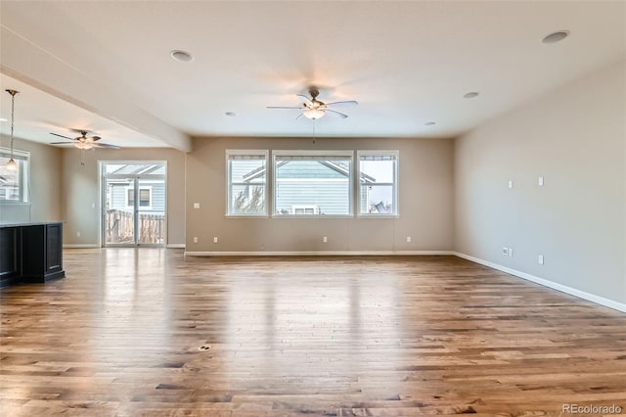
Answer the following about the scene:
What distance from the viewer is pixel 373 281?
15.1 ft

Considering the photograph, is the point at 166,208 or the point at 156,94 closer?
the point at 156,94

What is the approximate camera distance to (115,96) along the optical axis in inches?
166

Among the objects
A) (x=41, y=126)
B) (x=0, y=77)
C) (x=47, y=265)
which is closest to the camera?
(x=0, y=77)

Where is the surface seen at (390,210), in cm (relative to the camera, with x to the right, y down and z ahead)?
(186, 6, 728)

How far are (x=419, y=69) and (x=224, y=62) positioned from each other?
2221mm

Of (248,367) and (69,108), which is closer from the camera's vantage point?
(248,367)

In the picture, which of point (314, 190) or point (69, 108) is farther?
point (314, 190)

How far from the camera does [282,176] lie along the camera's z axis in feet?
23.7

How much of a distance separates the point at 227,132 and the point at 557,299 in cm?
635

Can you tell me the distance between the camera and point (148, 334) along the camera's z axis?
2686 millimetres

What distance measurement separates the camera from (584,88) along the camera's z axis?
3787 mm

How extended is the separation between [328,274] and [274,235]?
2.45 metres

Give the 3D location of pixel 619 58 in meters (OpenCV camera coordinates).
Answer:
(3.30, -1.62, 3.28)

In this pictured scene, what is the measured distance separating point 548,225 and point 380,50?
3.48m

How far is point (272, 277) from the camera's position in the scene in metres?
4.86

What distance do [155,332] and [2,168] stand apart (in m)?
7.48

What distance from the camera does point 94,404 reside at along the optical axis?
173 cm

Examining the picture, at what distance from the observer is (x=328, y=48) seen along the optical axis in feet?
10.1

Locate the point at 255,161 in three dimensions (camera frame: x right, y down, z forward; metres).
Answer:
(-1.36, -1.13, 7.21)

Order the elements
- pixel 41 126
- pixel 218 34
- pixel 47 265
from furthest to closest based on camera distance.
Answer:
pixel 41 126
pixel 47 265
pixel 218 34

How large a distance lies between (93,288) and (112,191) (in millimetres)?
5448

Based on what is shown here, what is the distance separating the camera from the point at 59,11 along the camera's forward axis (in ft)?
8.15
